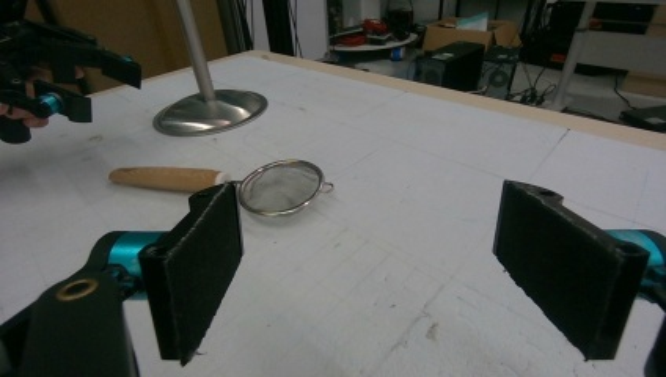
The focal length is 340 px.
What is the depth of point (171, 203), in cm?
28.9
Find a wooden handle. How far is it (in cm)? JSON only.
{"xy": [186, 179], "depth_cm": 28.8}
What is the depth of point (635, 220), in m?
0.235
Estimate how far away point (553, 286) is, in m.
0.078
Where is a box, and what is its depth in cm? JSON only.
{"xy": [442, 35], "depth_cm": 261.5}
